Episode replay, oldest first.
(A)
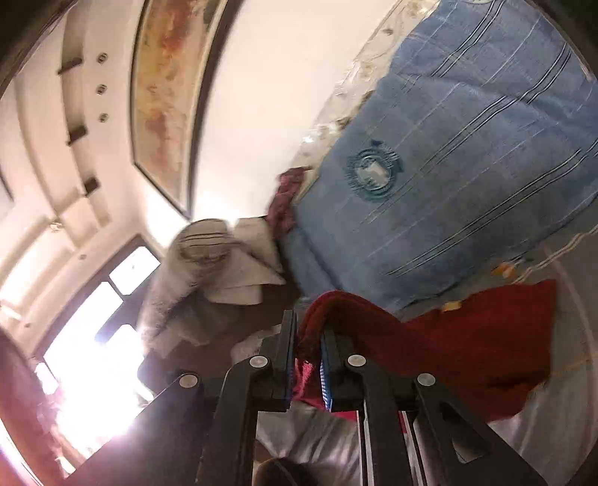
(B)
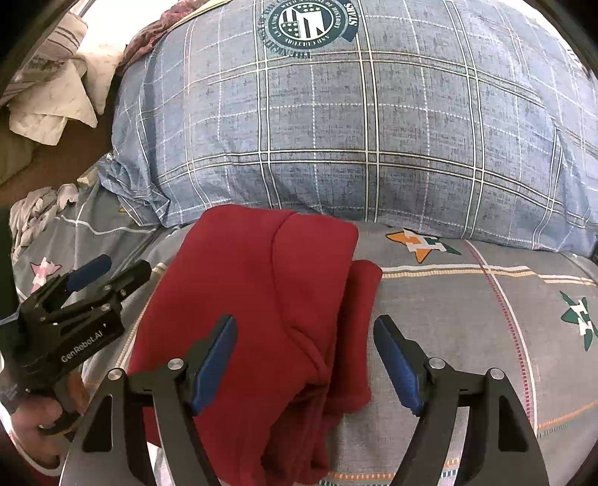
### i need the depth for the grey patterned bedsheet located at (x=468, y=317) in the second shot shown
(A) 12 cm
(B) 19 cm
B

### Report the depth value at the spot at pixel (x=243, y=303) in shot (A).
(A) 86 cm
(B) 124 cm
A

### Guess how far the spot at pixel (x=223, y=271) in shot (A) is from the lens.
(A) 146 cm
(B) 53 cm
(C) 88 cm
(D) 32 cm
C

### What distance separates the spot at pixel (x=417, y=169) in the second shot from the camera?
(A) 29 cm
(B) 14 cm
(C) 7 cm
A

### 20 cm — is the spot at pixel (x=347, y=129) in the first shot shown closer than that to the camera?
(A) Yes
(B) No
B

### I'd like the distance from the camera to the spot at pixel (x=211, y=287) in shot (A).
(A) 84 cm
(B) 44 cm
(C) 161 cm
A

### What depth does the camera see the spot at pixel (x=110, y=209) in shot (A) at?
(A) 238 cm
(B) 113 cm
A

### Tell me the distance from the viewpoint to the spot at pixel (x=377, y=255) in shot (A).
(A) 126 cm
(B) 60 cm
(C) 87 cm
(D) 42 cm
B

